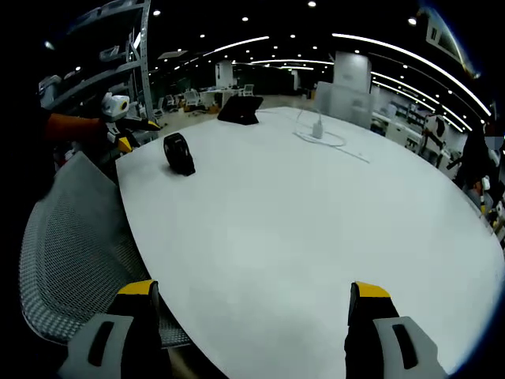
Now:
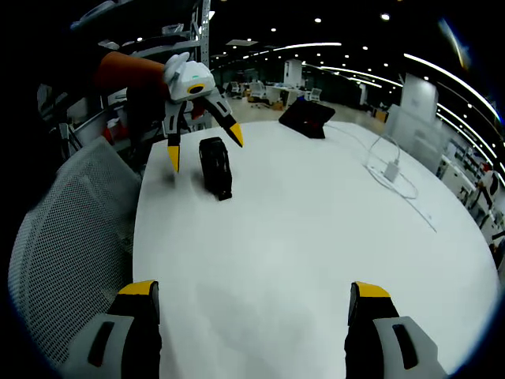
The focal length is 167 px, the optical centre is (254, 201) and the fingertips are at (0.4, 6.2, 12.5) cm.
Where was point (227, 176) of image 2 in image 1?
[189, 158]
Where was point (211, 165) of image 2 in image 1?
[176, 152]
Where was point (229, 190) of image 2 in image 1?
[192, 168]
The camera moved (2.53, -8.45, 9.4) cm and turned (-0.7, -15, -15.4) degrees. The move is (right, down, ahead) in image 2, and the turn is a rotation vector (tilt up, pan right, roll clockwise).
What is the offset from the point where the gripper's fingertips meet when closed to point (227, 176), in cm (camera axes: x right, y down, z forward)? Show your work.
Match in image 1: (189, 158)
Lens distortion: too large to triangulate
Depth: about 28.2 cm
Right of the camera = (x - centre x) * depth / focal length = (227 - 254) * 28.2 / 167 = -4.6 cm
Down from the camera = (y - centre y) * depth / focal length = (176 - 201) * 28.2 / 167 = -4.2 cm
Offset = (right, down, depth) - fingertips = (-4.6, -4.2, 28.2) - (0.4, 6.2, 12.5) = (-5.0, -10.4, 15.7) cm
Between the fingers? no
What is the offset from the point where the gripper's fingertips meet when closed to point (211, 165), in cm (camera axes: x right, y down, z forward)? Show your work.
Match in image 1: (176, 152)
Lens distortion: too large to triangulate
Depth: about 26.9 cm
Right of the camera: about -7.2 cm
Down from the camera: about -6.0 cm
Offset = (right, down, depth) - fingertips = (-7.2, -6.0, 26.9) - (0.4, 6.2, 12.5) = (-7.6, -12.2, 14.4) cm
Between the fingers? no
